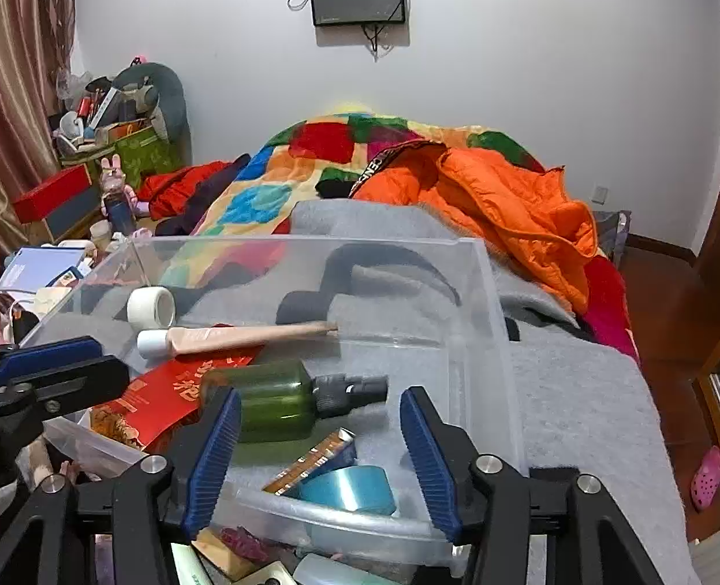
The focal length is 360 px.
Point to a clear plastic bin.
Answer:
(492, 328)

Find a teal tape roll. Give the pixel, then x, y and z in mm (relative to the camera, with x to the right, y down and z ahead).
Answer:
(354,493), at (0, 76, 121)

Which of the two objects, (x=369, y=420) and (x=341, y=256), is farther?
(x=341, y=256)

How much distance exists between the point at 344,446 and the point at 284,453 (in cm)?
4.5

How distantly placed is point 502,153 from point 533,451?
2.554 ft

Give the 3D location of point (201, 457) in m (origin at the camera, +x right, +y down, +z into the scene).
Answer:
(-0.037, 0.040, 0.074)

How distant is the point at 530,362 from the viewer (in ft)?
0.707

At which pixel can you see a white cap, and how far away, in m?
(152, 343), 0.219 m

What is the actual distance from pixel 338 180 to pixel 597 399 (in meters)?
0.599

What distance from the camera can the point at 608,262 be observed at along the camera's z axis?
1.917ft

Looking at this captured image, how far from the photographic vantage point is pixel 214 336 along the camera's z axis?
228 millimetres

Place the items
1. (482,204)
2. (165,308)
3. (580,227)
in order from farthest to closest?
(580,227), (482,204), (165,308)

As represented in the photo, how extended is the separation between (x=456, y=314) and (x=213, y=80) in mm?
1838

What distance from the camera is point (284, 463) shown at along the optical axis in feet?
0.551

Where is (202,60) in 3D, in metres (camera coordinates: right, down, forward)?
(-0.751, -1.195, 1.406)

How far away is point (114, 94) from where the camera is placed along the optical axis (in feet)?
4.262

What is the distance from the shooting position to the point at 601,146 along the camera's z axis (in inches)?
54.74

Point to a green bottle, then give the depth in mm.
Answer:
[267, 401], 161 mm

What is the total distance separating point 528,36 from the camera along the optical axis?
115.6 cm

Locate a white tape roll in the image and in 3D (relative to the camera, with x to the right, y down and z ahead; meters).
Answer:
(152,306), at (-0.150, 0.009, 0.228)

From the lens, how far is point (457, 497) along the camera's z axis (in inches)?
2.73

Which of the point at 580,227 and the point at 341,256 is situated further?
the point at 580,227

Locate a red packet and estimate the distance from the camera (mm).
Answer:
(175, 392), 186 mm
